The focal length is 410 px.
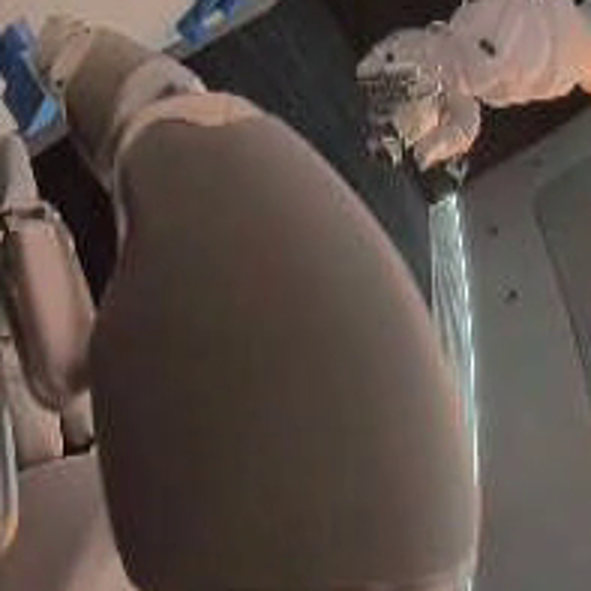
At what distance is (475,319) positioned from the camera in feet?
6.879

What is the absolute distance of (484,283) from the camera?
2210mm

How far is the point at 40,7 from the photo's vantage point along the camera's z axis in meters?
0.092

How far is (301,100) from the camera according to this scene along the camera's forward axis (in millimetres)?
1704

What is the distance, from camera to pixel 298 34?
187.6cm

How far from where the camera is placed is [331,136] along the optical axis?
1865 mm

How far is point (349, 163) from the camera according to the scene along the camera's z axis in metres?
1.943
